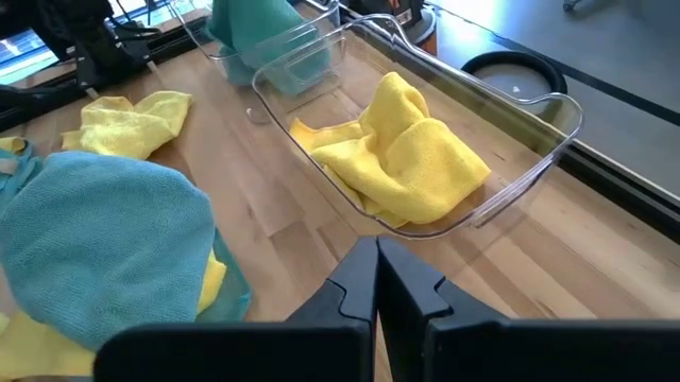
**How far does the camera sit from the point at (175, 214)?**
approximately 27.2 centimeters

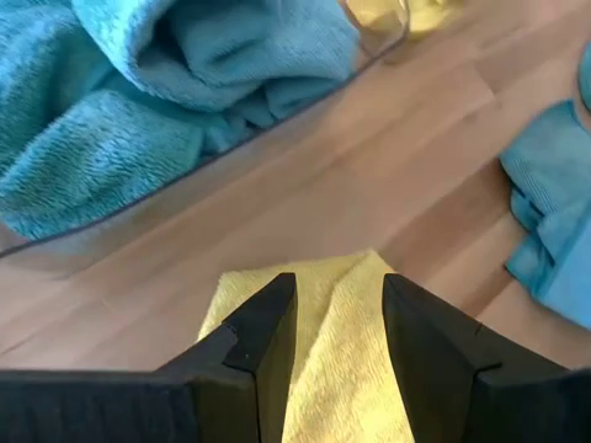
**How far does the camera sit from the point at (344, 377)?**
approximately 22.9 centimeters

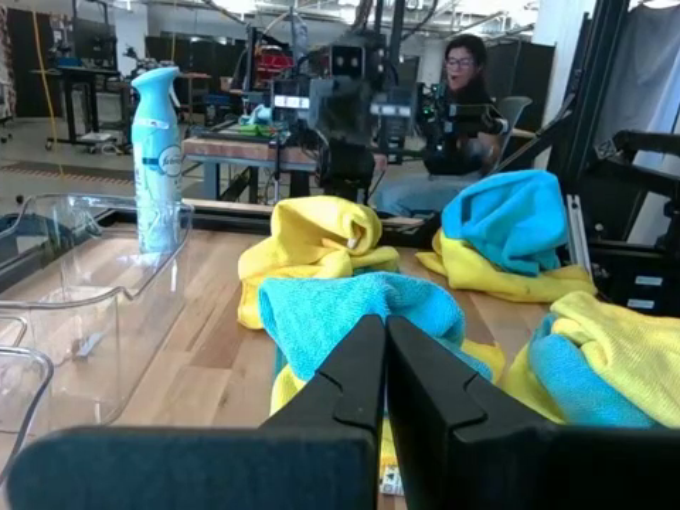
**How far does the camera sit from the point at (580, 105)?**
approximately 71.9 centimeters

